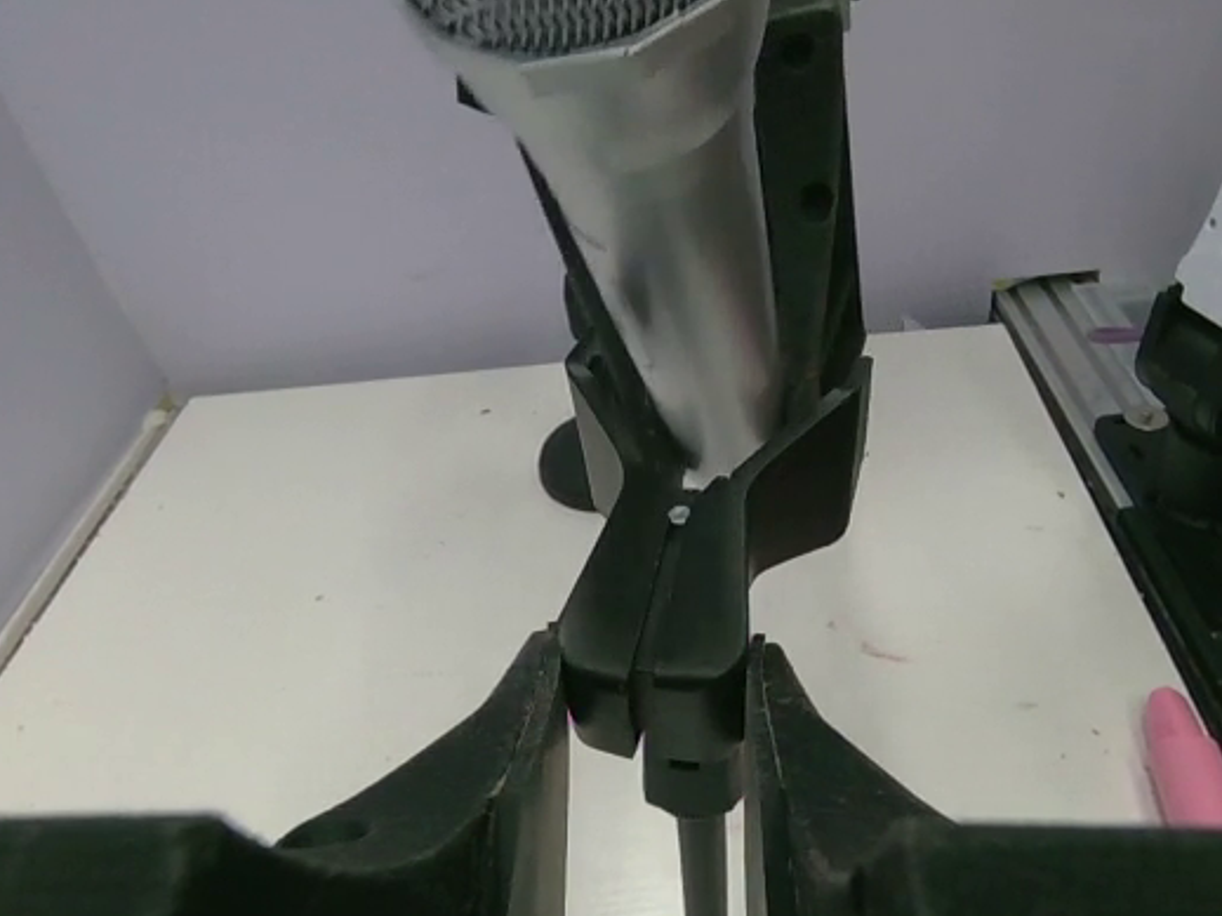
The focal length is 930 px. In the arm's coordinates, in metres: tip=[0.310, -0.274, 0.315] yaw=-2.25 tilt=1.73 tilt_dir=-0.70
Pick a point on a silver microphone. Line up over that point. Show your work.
Silver microphone: at (618, 71)
Going straight down, the gripper lands at: (665, 664)
Error right in the image: about 0.006 m, ignoring height (the point only appears left of the landing spot because of the viewpoint)
Error up in the image: about 0.019 m
Image right, in the arm's axes = (cos(yaw), sin(yaw)) = (cos(-2.25), sin(-2.25)) = (-0.628, -0.778)
Image up, in the arm's axes = (-sin(yaw), cos(yaw)) = (0.778, -0.628)
Move = error right * image right + error up * image up = 0.006 * (-0.628, -0.778) + 0.019 * (0.778, -0.628) = (0.011, -0.017) m
Target = tip + move = (0.310, -0.274) + (0.011, -0.017) = (0.321, -0.291) m
Distance to move = sqrt(0.011^2 + (-0.017)^2) = 0.02025 m
Lined up to begin with (within 0.02 m)? 0.02025 >= 0.02, so no
